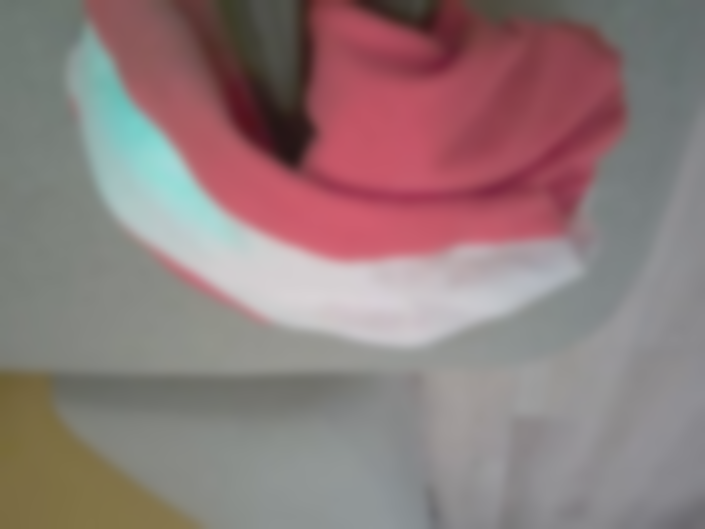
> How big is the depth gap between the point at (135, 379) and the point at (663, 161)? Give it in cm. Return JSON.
{"result_cm": 32.3}
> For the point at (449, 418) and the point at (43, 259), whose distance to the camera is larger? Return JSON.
{"result": "point at (449, 418)"}
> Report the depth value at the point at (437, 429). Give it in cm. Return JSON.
{"result_cm": 112.4}
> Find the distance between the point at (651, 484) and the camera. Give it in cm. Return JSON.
{"result_cm": 119.4}
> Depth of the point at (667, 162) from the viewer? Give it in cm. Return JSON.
{"result_cm": 21.3}
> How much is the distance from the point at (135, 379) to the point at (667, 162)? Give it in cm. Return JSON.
{"result_cm": 64.4}
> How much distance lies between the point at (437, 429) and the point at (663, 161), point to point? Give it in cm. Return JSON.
{"result_cm": 107.1}
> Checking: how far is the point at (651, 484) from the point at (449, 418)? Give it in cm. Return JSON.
{"result_cm": 74.7}
